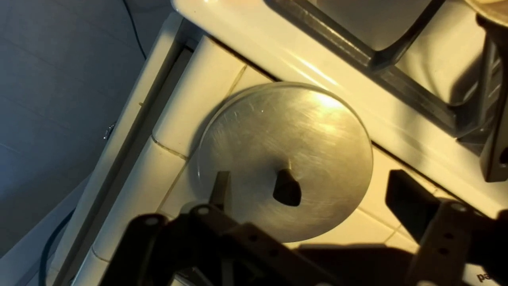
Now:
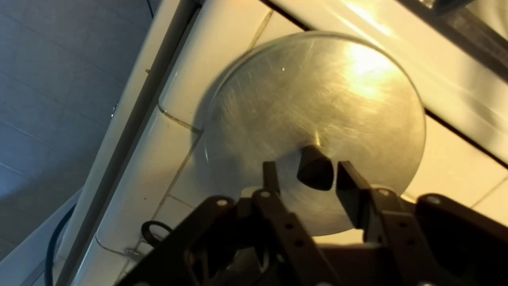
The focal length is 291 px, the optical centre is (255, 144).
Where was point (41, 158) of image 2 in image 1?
[18, 169]
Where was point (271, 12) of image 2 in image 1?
[245, 66]
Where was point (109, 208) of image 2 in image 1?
[105, 223]
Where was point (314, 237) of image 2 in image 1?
[287, 244]
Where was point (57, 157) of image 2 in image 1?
[35, 168]
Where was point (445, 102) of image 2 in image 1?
[384, 135]
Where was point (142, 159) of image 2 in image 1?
[137, 181]
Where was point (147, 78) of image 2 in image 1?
[140, 110]
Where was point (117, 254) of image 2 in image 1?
hidden
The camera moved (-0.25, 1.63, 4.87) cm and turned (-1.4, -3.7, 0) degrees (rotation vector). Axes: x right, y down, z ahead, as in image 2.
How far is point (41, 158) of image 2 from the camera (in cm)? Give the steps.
In image 1: (18, 169)
Lens distortion: small
With the camera's turn undone = (18, 169) rotated by (1.4, 3.7, 0) degrees = (48, 161)
Parallax in x = 48 − 41 = 7 px, too small to triangulate
Estimated depth ≈ 139.5 cm
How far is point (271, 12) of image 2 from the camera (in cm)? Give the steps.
In image 1: (245, 66)
Lens distortion: small
With the camera's turn undone = (245, 66) rotated by (1.4, 3.7, 0) degrees = (264, 58)
Parallax in y = 58 − 12 = 46 px
Pixels from centre = 58 − 144 = -86 px
Depth = (focal length × move down − pixels from centre × move ahead) / parallax = (291 × 1.63 − (-86) × 4.87) / 46 = (474.33 − (-418.82)) / 46 = 893.15 / 46 = 19.4 cm
